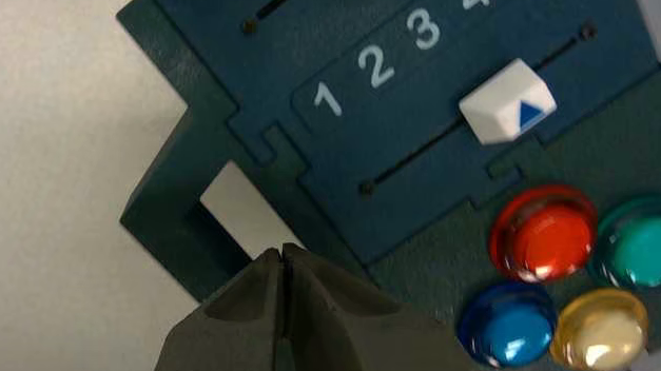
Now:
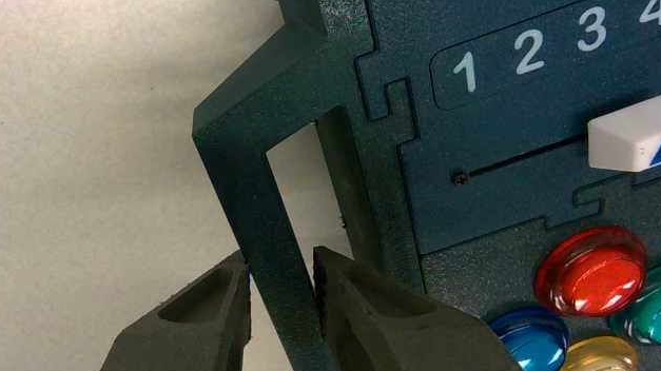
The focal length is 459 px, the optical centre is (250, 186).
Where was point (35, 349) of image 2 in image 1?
[9, 264]
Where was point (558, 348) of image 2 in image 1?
moved
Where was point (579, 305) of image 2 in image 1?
moved
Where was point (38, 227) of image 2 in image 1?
[6, 106]
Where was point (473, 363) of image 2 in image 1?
on the gripper
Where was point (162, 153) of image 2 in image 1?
hidden
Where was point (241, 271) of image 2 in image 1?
on the gripper
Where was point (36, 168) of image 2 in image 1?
[1, 33]
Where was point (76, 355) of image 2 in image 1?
[54, 272]
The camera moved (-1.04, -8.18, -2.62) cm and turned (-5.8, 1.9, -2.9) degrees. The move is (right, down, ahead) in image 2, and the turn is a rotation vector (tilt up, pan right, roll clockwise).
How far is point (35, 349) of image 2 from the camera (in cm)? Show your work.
Same point in image 1: (9, 264)
Lens distortion: small
Corrected for the turn = (9, 264) rotated by (5.8, -1.9, 2.9) degrees = (-11, 205)
Shift in y = 205 − 349 = -144 px
Pixels from centre = 205 − 186 = 19 px
Depth = (focal length × move down − pixels from centre × move ahead) ÷ shift = (459 × (-8.18) − 19 × (-2.62)) ÷ (-144) = (-3754.62 − (-49.78)) ÷ (-144) = -3704.84 ÷ (-144) = 25.7 cm
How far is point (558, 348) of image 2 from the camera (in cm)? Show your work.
Same point in image 1: it moved, so can't triangulate
Depth ≈ 14.7 cm
